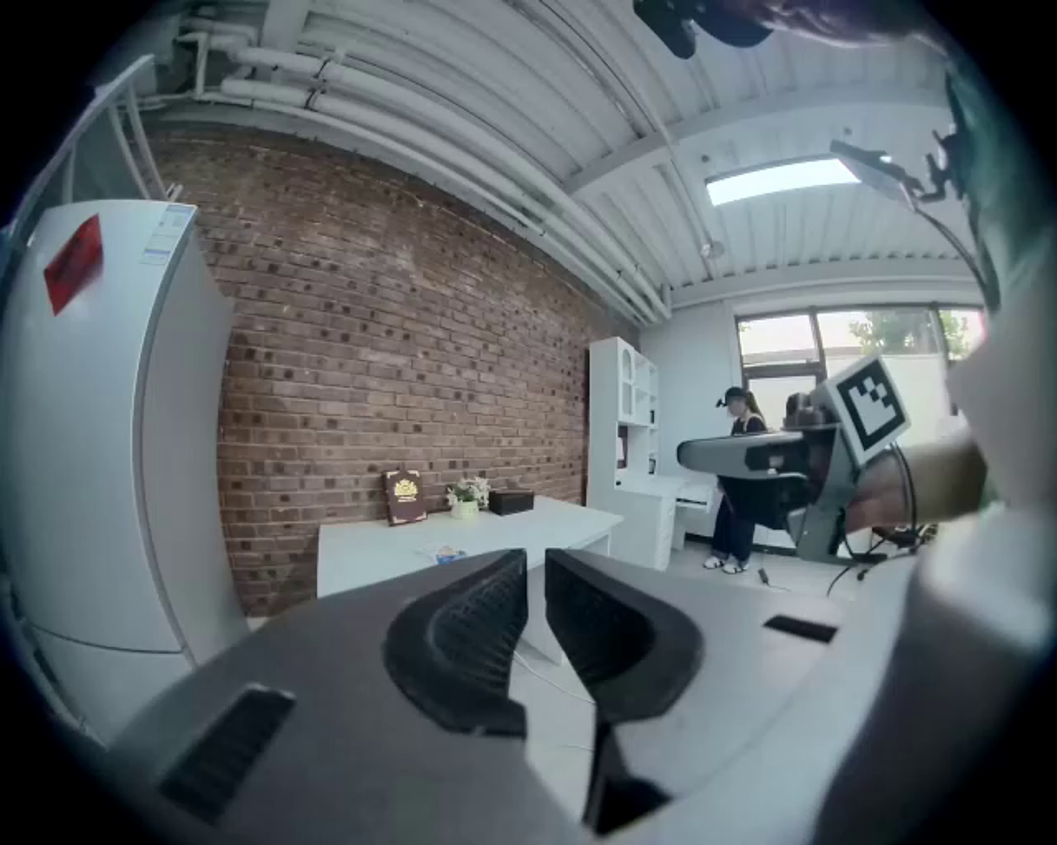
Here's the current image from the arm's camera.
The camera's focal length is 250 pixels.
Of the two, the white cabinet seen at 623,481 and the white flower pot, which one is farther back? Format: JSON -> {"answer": "white cabinet"}
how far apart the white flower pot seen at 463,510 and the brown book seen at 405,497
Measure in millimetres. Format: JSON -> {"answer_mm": 260}
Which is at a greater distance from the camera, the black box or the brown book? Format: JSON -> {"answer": "black box"}
